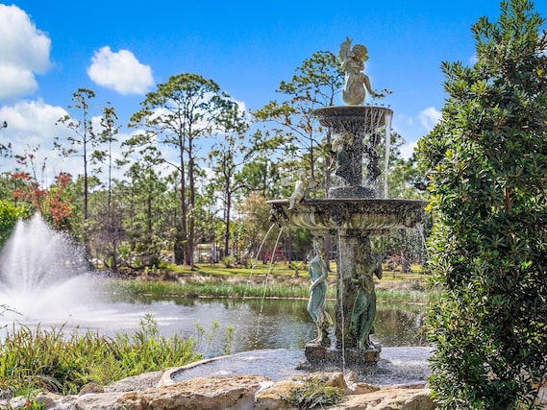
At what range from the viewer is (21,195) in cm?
3814

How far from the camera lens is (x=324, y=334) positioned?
930 cm

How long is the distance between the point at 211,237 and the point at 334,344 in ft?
122

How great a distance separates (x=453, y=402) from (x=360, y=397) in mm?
917

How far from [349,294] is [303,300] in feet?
49.2

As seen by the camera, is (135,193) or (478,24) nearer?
(478,24)

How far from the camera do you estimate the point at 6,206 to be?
119 ft

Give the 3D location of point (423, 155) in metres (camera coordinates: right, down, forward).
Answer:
(1.27, -0.42, 5.42)

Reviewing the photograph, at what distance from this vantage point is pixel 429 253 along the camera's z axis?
541cm

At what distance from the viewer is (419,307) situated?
70.3ft

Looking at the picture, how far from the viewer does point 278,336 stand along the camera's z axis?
16.1 meters

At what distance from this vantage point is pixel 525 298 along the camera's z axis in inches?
194

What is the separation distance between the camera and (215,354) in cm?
1326

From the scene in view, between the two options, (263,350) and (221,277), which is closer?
(263,350)

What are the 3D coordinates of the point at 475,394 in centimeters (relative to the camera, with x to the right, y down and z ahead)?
(153, 144, 483)

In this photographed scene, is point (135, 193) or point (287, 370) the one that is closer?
point (287, 370)

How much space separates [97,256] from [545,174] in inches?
1319

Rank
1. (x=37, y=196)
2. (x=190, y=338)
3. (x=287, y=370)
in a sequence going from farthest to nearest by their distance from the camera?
(x=37, y=196) → (x=190, y=338) → (x=287, y=370)

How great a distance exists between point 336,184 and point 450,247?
4.71 meters

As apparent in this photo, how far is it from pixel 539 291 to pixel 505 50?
1.95m

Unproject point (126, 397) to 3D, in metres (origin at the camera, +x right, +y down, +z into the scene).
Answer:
(-1.29, 1.69, 5.64)

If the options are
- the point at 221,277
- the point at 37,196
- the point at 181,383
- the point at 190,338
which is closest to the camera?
the point at 181,383

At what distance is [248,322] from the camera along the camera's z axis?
1867cm
